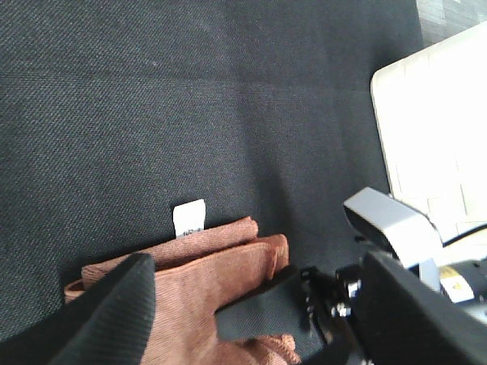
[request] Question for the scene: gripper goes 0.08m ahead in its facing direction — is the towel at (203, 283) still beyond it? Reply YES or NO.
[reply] YES
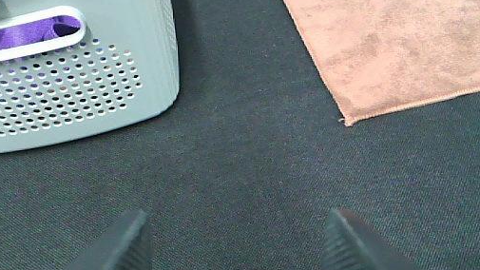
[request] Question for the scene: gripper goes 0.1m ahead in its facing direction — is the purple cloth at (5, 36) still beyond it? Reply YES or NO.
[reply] YES
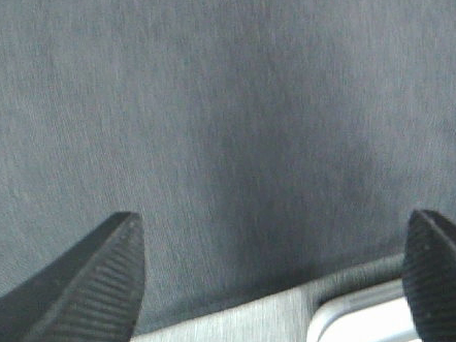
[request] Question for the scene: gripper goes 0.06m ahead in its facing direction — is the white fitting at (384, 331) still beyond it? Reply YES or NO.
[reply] YES
